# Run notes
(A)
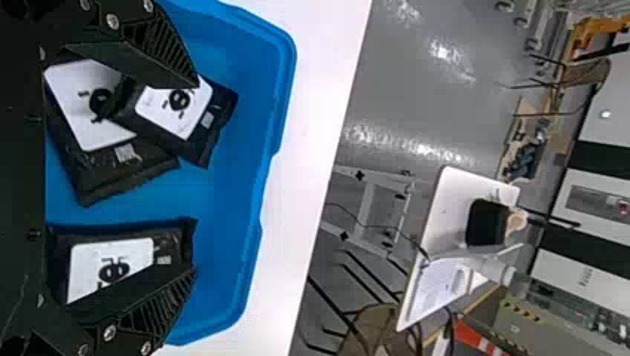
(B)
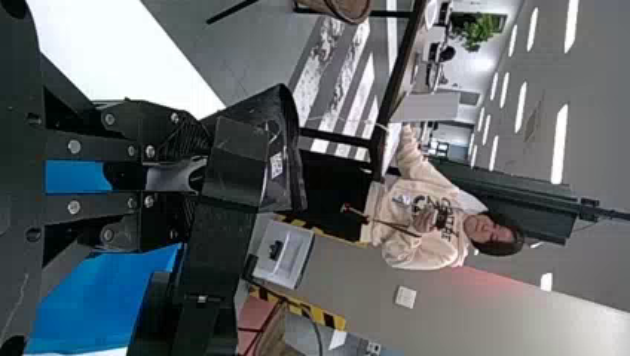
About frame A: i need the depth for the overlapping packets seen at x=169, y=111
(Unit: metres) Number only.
0.277

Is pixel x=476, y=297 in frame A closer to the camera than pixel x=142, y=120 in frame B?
no

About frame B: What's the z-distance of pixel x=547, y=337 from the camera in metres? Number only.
1.885

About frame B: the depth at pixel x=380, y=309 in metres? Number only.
2.262

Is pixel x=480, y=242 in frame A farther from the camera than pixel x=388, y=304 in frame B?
no

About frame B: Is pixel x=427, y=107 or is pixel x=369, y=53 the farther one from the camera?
pixel x=369, y=53

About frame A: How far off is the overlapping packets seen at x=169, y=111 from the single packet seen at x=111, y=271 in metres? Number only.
0.155

